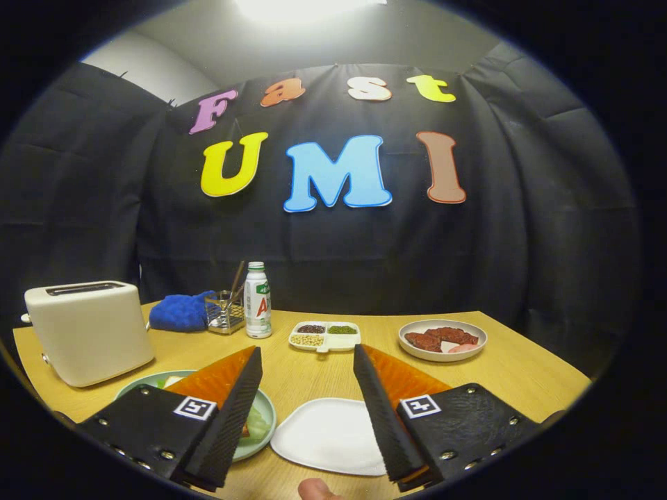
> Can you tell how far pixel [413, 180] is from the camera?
About 0.680 m
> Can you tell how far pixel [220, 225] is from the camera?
About 0.762 m
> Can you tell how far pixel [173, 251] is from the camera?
About 0.789 m
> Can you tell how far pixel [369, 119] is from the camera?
About 0.708 m
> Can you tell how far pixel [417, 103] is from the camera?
About 0.683 m
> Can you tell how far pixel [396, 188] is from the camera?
About 0.686 m
